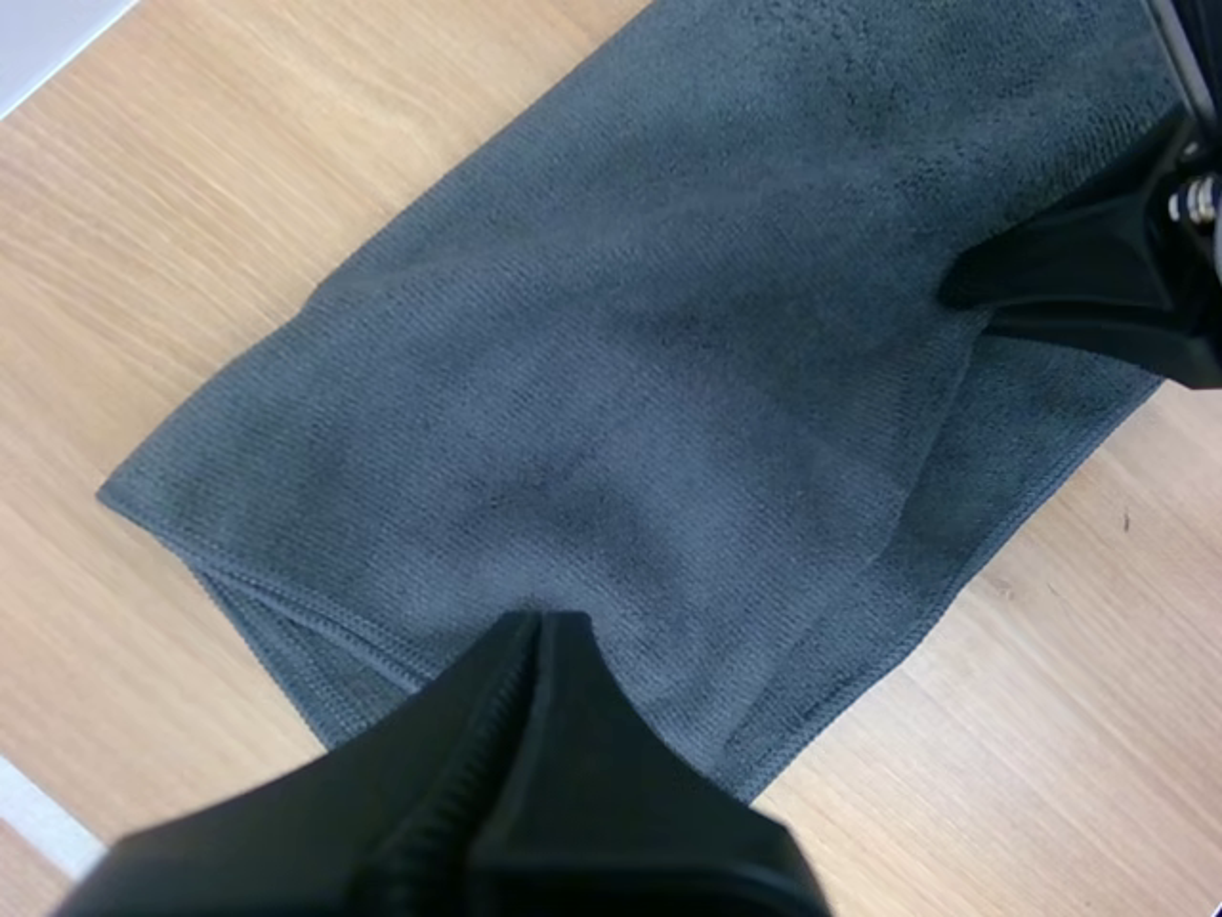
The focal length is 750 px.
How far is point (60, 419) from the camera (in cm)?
21.6
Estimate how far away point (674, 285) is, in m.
0.219
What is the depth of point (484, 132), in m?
0.235
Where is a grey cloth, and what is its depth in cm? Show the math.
Position in the image: (642, 381)
Edges: (509, 129), (946, 604)
Size in the image = √((946 - 509)² + (604 - 129)²) = 645 px
Physical size ≈ 19.6 cm
Depth = focal length × physical size / size in the image = 750 × 19.6 / 645 = 22.8 cm
